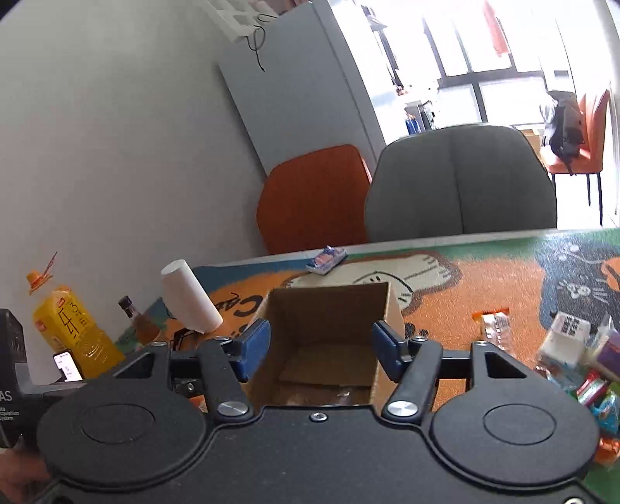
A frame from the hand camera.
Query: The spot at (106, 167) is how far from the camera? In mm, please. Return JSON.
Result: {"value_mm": 644}
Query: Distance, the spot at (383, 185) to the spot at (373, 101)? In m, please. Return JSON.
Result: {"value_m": 0.379}
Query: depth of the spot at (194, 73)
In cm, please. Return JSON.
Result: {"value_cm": 86.8}
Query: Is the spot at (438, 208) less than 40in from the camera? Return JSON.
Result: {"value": true}
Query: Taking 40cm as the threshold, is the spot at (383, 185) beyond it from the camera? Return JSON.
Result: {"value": true}
